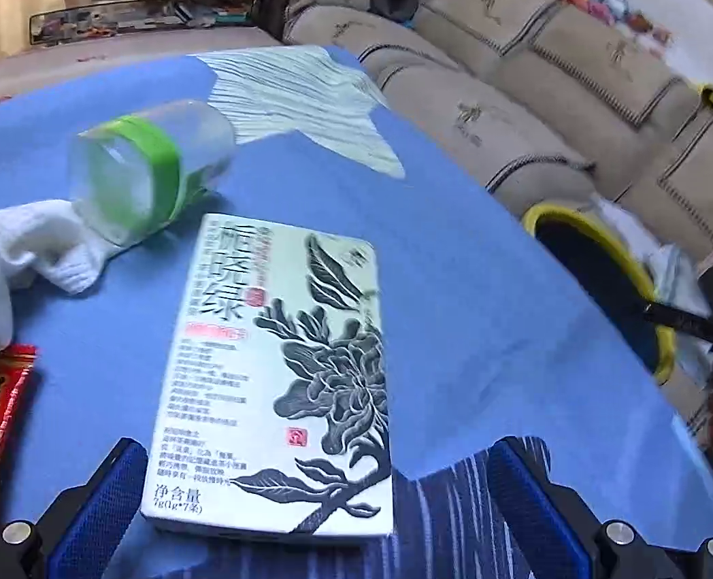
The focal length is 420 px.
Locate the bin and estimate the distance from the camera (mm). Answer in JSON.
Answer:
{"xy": [609, 277], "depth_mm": 467}

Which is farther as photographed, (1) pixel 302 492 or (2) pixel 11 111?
(2) pixel 11 111

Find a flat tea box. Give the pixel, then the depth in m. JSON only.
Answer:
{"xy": [279, 379], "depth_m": 0.123}

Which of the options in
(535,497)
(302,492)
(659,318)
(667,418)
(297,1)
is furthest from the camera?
(297,1)

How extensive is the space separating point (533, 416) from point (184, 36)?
7.231 feet

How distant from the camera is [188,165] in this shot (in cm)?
16.2

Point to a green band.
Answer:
(161, 150)

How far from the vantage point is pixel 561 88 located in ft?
4.388

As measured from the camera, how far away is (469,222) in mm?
271

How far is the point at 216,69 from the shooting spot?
26.9cm

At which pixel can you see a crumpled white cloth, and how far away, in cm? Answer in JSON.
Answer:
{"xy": [38, 243], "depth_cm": 12.8}

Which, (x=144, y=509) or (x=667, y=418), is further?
(x=667, y=418)

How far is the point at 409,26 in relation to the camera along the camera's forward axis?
178.9 cm

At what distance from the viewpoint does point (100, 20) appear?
154.4cm

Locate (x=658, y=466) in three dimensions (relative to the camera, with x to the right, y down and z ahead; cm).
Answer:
(19.5, 10.3, 19.6)

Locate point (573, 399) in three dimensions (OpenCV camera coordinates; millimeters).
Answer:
(121, 57, 203)

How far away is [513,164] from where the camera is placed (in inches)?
40.08

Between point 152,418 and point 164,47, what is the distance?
1.997 metres

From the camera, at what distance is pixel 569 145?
1.326 metres

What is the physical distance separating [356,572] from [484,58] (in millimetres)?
1912

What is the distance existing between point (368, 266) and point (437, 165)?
17.3 cm
